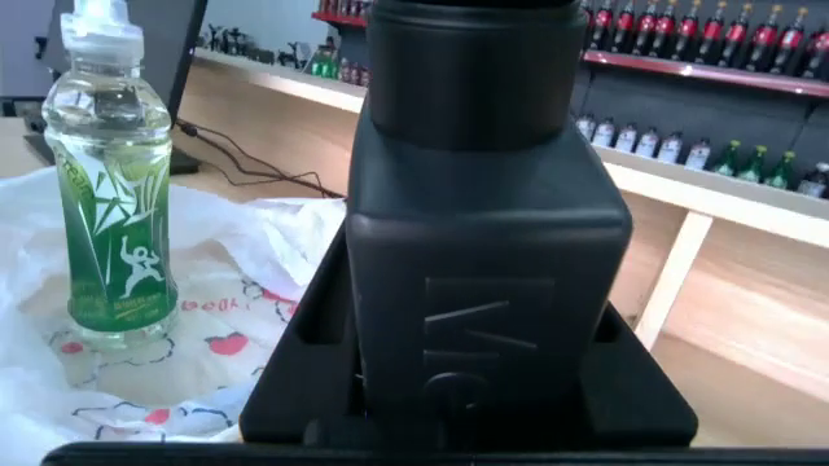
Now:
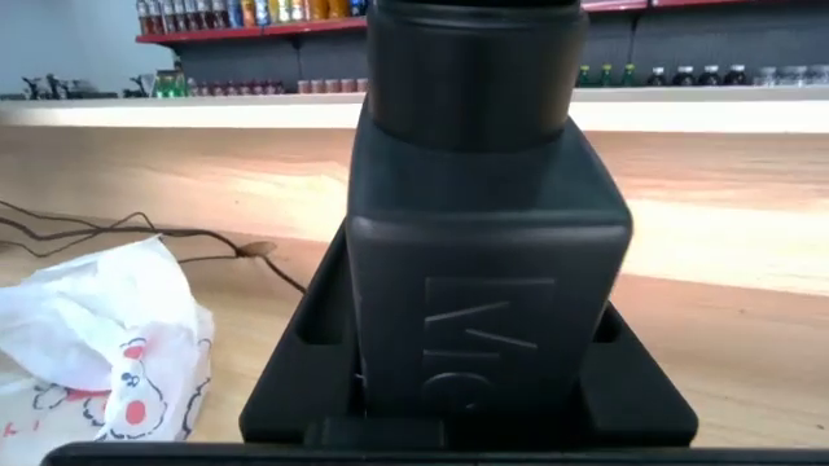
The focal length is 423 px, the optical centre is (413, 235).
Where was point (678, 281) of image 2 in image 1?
[778, 378]
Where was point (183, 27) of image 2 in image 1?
[353, 12]
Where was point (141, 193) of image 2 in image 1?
[313, 155]
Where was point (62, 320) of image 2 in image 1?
[266, 239]
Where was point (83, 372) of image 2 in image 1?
[275, 282]
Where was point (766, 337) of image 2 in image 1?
out of view
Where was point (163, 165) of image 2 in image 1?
[340, 138]
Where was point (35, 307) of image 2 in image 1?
[250, 224]
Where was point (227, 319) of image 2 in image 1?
hidden
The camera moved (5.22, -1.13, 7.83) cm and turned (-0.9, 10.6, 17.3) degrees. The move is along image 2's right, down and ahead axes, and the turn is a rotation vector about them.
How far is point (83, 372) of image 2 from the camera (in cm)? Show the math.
In image 1: (275, 282)
Lens distortion: small
With the camera's turn undone = (275, 282) rotated by (0.9, -10.6, -17.3) degrees = (205, 333)
Shift in x = 205 - 83 = 122 px
Pixels from centre = 205 - 413 = -208 px
Depth = (focal length × move right - pixels from centre × move ahead) / shift = (423 × 5.22 - (-208) × 7.83) / 122 = (2208.06 - (-1628.64)) / 122 = 3836.7 / 122 = 31.4 cm
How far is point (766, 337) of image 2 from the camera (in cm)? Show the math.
In image 1: out of view, so can't triangulate
Estimated depth ≈ 37.6 cm
